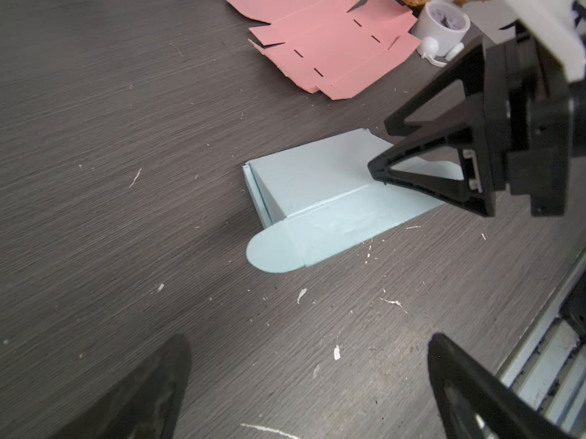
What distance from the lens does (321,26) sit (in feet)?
1.31

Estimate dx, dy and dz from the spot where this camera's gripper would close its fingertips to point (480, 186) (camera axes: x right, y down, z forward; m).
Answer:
(0.101, -0.064, 0.036)

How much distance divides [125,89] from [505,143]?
0.39 metres

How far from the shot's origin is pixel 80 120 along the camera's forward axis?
0.951 feet

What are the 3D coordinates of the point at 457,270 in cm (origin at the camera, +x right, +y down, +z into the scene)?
(19.6, 5.6, 28.4)

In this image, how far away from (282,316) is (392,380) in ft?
0.39

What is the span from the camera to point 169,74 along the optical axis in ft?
1.07

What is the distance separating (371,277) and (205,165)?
0.734ft

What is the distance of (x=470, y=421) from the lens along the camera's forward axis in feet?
0.25

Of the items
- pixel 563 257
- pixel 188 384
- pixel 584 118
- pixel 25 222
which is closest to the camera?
pixel 584 118

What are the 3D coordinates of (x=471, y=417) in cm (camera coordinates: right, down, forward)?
(5.6, 5.8, 7.7)

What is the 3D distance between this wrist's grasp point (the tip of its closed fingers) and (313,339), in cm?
15.9

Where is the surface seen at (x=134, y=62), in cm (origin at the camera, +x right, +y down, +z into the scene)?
(-20.8, -19.4, 32.7)

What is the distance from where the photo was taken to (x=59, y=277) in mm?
236

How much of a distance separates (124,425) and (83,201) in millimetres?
262

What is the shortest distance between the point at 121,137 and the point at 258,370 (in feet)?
0.91

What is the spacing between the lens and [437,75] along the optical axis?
0.17 m

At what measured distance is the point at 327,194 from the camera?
0.19 m

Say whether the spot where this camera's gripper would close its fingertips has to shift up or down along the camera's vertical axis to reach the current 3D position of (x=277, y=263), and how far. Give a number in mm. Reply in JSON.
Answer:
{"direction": "up", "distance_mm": 21}

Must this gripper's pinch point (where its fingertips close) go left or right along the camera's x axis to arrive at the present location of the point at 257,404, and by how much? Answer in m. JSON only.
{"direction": "left", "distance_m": 0.035}

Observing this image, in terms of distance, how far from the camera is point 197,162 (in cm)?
29.0

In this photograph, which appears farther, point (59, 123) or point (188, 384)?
point (59, 123)

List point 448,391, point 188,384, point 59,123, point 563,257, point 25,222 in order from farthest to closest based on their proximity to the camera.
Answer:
point 563,257, point 59,123, point 25,222, point 188,384, point 448,391

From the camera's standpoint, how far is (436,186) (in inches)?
6.17

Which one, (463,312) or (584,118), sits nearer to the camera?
(584,118)

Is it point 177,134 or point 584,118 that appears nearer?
point 584,118

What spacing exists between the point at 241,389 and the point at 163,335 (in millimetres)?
82
